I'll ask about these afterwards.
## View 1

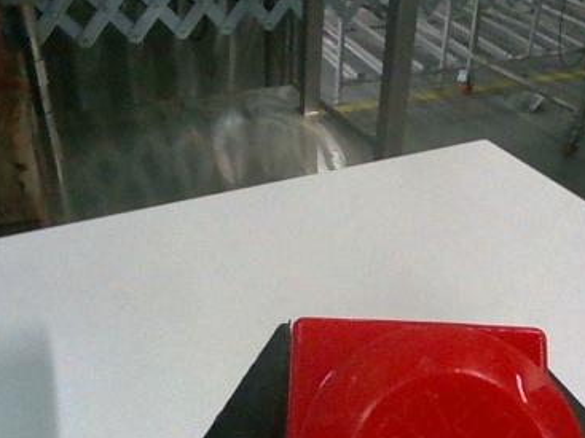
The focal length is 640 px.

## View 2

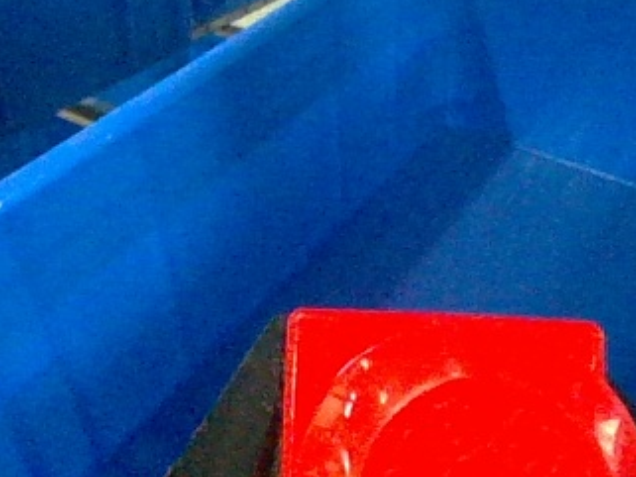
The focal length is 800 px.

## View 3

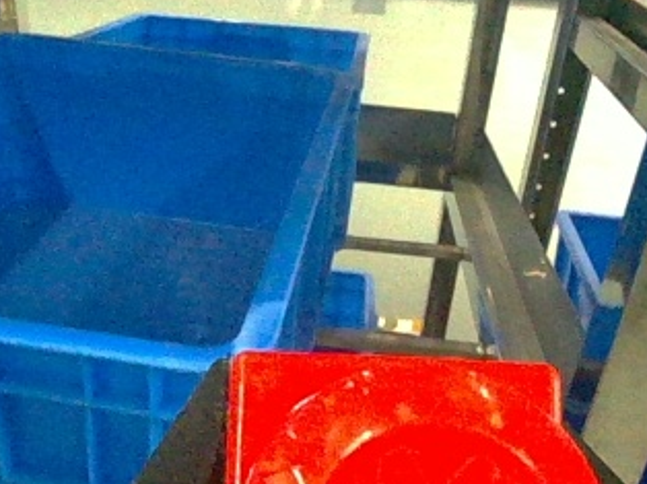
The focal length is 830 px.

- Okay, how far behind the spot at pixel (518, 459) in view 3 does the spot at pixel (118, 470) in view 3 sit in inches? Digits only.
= 10.3
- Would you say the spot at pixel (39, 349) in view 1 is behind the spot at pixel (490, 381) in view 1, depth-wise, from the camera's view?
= yes
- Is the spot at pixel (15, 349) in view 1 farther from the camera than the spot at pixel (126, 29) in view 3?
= no
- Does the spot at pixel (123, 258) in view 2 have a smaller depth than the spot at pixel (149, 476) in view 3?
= no
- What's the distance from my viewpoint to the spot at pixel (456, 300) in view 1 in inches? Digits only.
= 21.2
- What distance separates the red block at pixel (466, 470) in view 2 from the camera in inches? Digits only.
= 2.6
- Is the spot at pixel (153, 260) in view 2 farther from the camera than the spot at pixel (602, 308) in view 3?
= no
